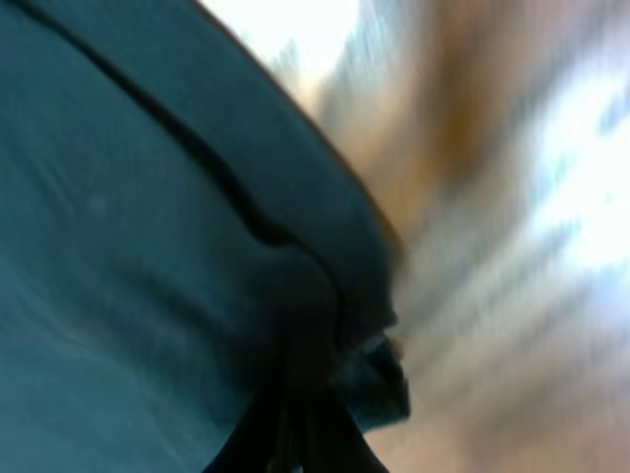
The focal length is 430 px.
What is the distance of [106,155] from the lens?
0.076 m

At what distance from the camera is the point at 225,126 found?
6.9cm

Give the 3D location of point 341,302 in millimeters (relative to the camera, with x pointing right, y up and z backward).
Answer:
(5, -13, -84)

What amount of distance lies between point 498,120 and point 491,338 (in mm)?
44

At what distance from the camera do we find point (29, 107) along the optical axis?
2.91 inches

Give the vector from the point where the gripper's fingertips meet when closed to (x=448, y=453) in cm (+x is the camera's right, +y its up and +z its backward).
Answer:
(3.9, -2.1, -1.5)

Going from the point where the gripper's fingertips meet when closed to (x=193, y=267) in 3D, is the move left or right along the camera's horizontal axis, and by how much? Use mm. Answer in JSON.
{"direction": "left", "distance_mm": 20}

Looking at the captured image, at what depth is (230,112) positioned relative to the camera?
6.8 centimetres

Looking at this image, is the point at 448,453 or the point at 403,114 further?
the point at 448,453

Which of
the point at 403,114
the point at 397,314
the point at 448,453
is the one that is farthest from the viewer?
the point at 448,453

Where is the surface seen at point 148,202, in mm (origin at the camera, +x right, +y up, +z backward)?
(-31, 6, -79)

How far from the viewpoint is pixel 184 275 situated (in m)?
0.086

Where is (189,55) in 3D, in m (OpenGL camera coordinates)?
(-0.019, 0.028, -0.064)

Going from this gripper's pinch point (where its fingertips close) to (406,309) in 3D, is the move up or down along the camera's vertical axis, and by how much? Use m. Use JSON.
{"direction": "up", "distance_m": 0.020}

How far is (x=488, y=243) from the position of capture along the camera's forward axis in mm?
73

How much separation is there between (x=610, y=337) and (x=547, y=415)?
0.086 feet

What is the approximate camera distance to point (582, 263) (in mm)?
72

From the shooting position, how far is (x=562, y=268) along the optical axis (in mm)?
74

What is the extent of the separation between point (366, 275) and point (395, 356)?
0.92 inches

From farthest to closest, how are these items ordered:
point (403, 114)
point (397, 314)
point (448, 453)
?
point (448, 453)
point (397, 314)
point (403, 114)

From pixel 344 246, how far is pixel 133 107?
44 millimetres

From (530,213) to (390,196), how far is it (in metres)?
0.022

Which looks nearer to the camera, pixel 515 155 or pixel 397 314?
pixel 515 155

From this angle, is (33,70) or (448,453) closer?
(33,70)

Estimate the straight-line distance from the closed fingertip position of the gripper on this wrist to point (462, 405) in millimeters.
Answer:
38

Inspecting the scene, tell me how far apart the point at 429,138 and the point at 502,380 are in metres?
0.057

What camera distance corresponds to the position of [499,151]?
0.064 meters
